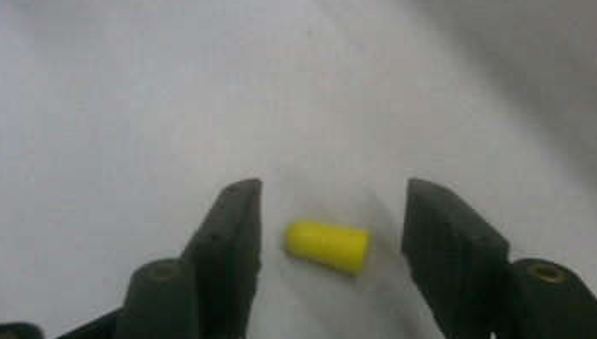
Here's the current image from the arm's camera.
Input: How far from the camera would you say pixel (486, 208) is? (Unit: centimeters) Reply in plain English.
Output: Depth: 11.8 centimeters.
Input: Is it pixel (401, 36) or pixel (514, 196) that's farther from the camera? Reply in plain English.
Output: Pixel (401, 36), it's more distant.
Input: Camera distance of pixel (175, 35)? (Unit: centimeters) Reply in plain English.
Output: Estimated at 14.5 centimeters.
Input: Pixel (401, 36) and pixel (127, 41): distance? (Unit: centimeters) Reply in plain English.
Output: 10.4 centimeters or so.
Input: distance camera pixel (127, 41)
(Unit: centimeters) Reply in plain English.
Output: Estimated at 14.5 centimeters.
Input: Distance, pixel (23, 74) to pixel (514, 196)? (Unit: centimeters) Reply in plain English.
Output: roughly 18.3 centimeters
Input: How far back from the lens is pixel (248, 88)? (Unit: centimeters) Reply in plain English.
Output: Pixel (248, 88) sits about 13.6 centimeters away.
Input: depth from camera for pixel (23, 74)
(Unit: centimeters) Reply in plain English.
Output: I'd say 14.3 centimeters.
